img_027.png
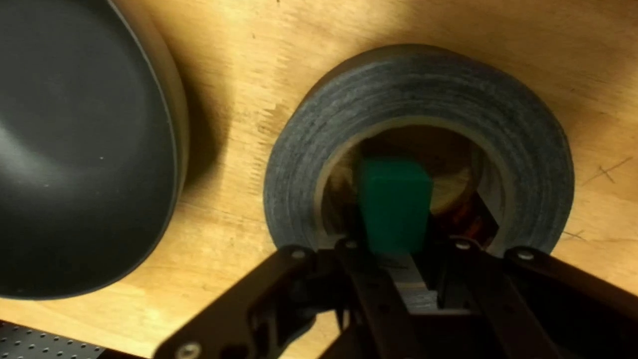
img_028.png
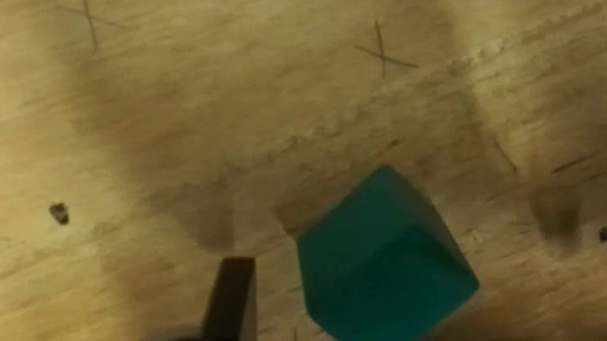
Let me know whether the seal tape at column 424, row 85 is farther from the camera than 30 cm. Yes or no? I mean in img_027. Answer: no
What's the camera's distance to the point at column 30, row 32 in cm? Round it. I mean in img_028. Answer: 16
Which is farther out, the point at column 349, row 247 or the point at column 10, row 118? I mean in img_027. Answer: point at column 10, row 118
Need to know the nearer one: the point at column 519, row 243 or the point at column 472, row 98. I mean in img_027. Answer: point at column 472, row 98
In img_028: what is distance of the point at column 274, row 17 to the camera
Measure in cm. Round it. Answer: 16
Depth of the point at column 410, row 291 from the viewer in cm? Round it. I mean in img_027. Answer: 17
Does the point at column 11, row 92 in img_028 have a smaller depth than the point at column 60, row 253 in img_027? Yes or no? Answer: yes
